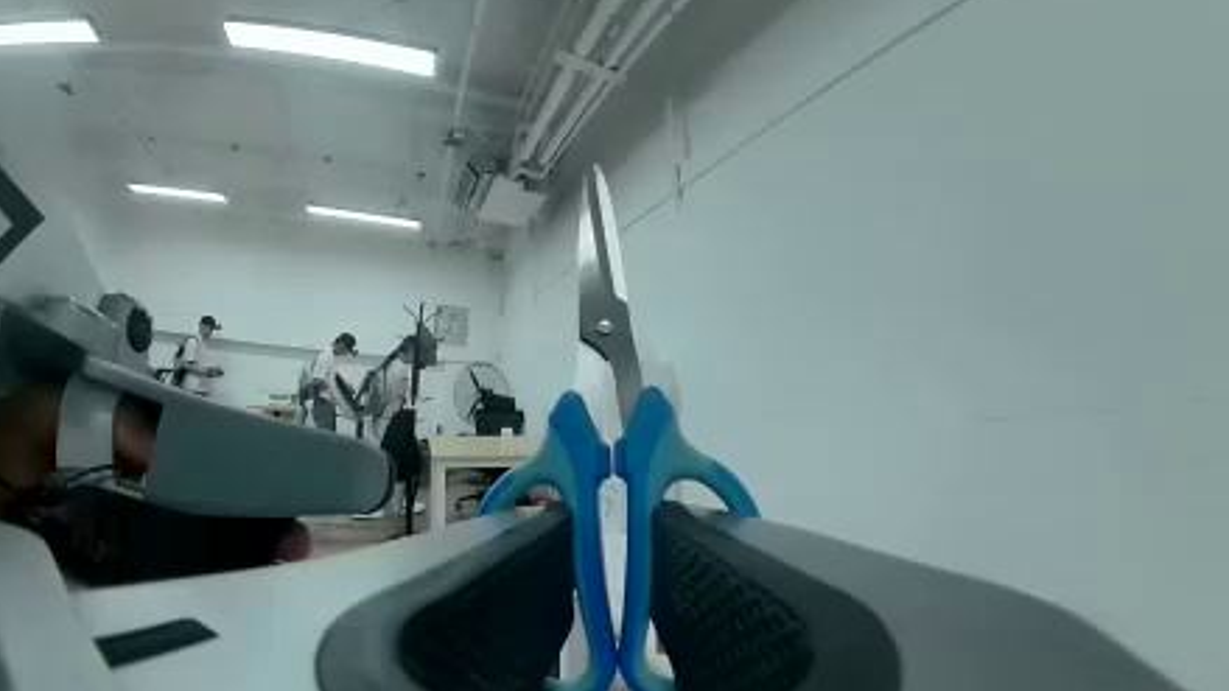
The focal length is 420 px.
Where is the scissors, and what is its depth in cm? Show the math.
Pixel: (650, 454)
Opposite edges: (550, 429), (750, 493)
Span in the image = √((750 - 550)² + (493 - 429)²) = 210 px
True span ≈ 5.6 cm
Depth = focal length · true span / span in the image = 420 · 5.6 / 210 = 11.2 cm
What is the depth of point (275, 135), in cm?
358.0
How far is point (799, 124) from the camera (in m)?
1.41
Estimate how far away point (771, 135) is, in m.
1.54
